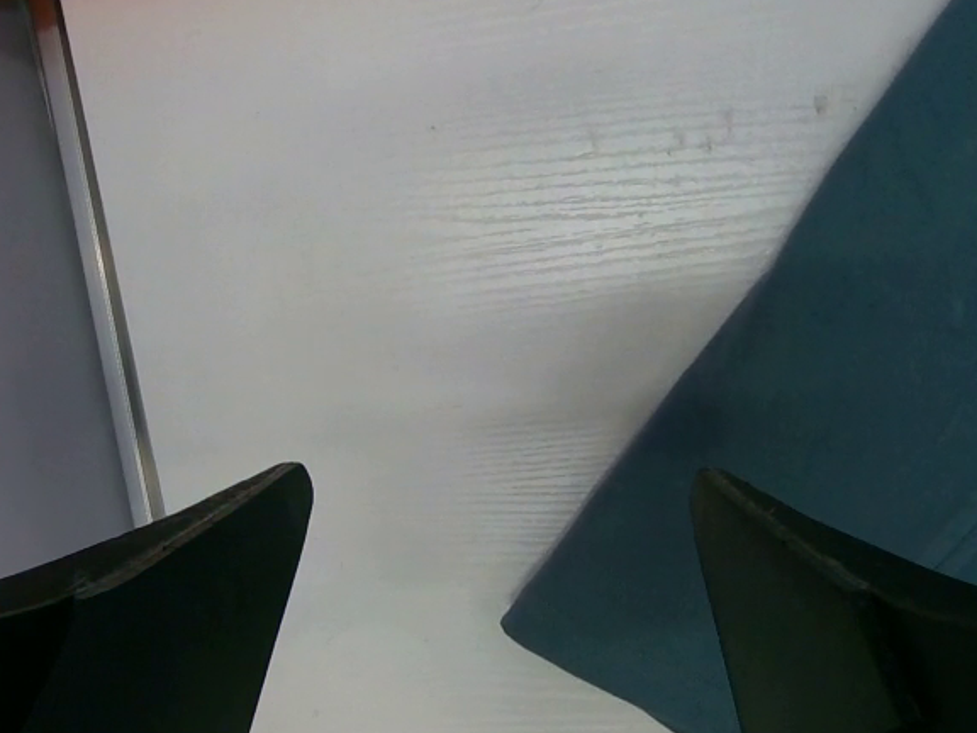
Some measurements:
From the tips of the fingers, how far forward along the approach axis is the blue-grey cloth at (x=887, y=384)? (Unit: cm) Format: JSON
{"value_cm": 6.7}
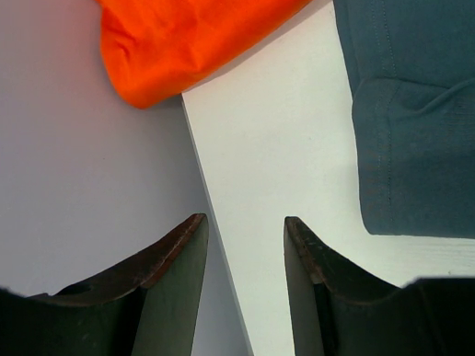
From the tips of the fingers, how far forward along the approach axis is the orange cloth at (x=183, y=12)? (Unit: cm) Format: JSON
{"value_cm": 21.0}
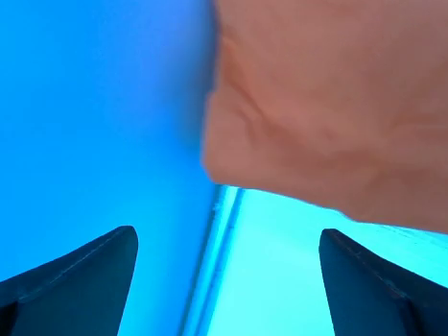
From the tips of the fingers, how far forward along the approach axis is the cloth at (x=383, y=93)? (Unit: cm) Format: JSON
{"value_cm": 11.8}
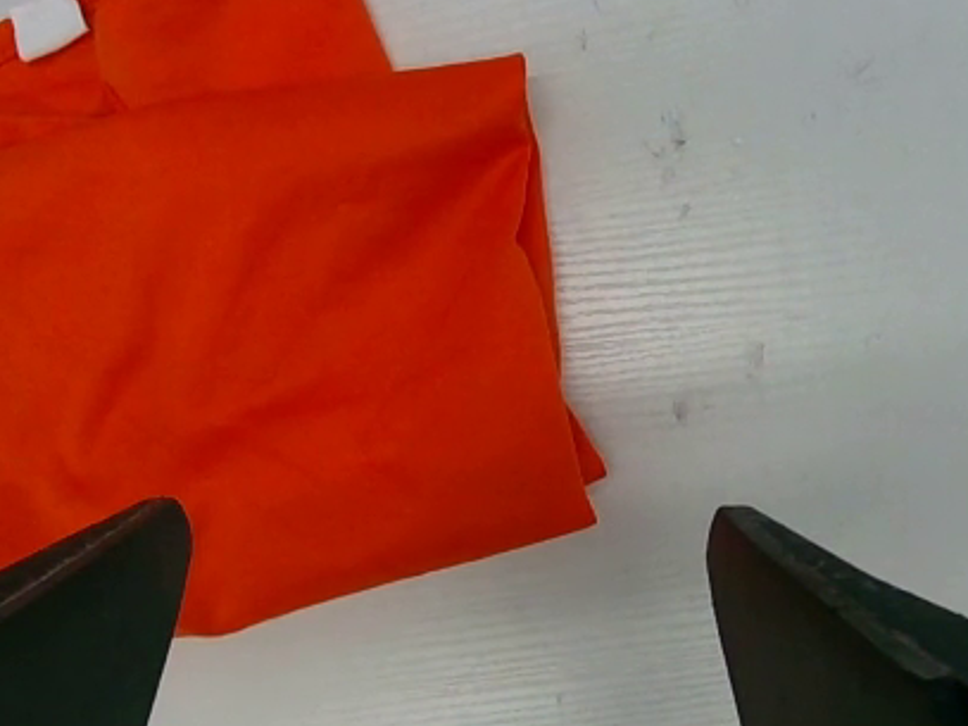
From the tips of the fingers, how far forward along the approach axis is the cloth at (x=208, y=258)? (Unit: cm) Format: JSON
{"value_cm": 13.5}
